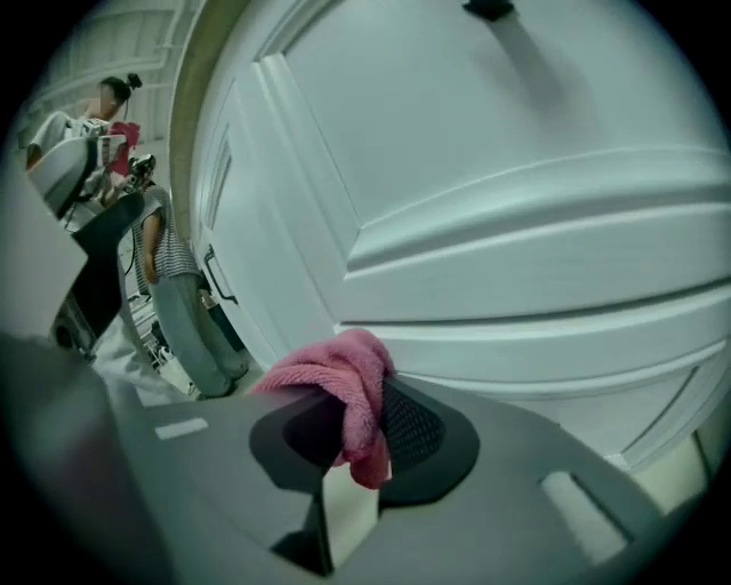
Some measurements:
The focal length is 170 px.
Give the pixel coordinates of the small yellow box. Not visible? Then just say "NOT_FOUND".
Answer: NOT_FOUND
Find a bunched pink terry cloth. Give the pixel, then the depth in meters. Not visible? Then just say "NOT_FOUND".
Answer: 344,378, 0.087 m
